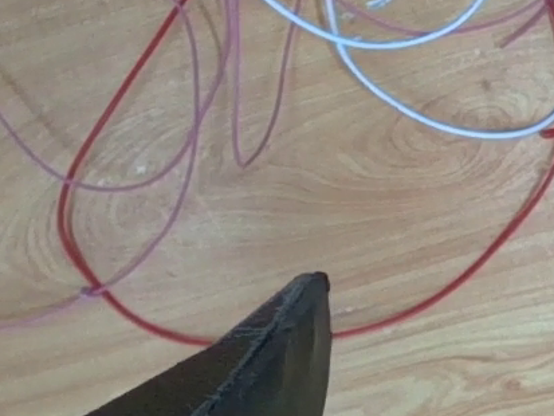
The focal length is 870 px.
Please report the distance between the lens and the spot at pixel column 302, row 199. approximately 28.5 centimeters
Looking at this photo, what's the depth of the spot at pixel column 79, row 62? approximately 28.0 centimeters
I'd like the distance from the camera to the spot at pixel column 128, row 130. approximately 28.3 centimeters
What's the straight distance from the spot at pixel column 18, row 53 over to the spot at pixel column 254, row 78? approximately 6.9 centimeters
Quick check: how far is the spot at pixel column 0, row 216 from the spot at pixel column 507, row 392? approximately 17.4 centimeters
Find the distance between the spot at pixel column 0, row 216 and the camera. approximately 29.1 centimeters
what's the real distance the spot at pixel column 79, row 62 to the spot at pixel column 302, row 199 approximately 7.9 centimeters
Find the distance between the spot at pixel column 18, row 53 and the camera. approximately 28.0 centimeters
